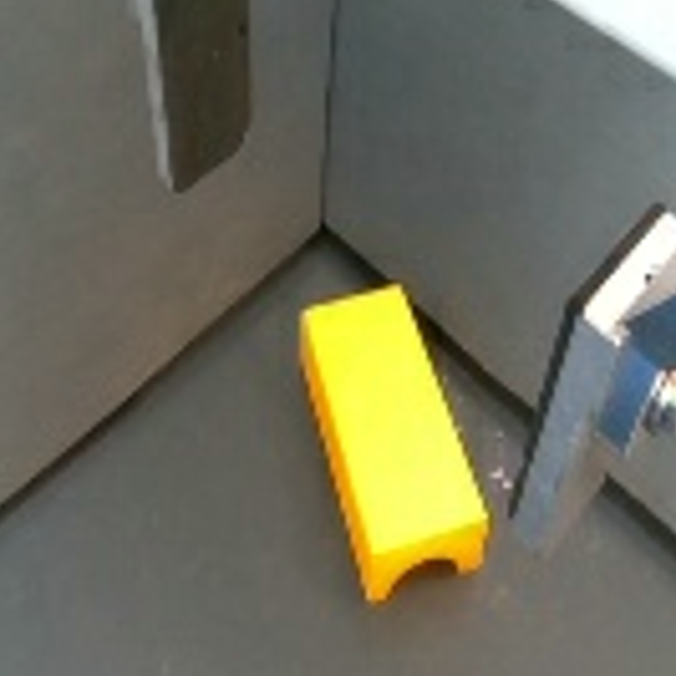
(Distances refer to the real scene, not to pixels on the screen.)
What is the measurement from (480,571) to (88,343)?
182 mm

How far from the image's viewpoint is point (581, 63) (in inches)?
14.25

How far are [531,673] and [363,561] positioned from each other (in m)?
0.072

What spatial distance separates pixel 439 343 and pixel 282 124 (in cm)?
11.3

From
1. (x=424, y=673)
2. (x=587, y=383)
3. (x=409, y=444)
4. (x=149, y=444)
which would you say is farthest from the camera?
(x=149, y=444)

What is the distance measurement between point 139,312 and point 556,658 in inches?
8.22

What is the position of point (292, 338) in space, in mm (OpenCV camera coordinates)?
(-22, 1, 387)

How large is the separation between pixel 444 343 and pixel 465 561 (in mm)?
99

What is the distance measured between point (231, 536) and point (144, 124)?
145 mm

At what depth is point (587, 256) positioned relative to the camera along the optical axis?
35.1 cm

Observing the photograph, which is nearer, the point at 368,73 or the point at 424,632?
the point at 424,632

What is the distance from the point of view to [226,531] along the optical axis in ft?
1.077

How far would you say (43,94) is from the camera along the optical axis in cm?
34.0

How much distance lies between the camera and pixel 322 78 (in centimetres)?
41.9

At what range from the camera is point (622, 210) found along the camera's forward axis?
0.346 m

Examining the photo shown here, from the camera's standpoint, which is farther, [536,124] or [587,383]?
[536,124]

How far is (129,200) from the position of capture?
35.9cm

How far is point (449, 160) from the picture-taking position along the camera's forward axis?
0.386 meters

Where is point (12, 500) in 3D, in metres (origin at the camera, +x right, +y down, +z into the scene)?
(-0.140, 0.052, 0.332)

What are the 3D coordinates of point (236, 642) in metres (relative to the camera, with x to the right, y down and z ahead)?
(-0.040, 0.089, 0.301)

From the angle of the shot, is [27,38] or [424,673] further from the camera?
[27,38]

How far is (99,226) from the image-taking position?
35.0 cm

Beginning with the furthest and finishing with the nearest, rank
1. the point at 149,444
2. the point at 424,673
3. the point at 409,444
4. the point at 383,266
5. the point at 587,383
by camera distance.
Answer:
the point at 383,266 > the point at 149,444 > the point at 409,444 > the point at 424,673 > the point at 587,383
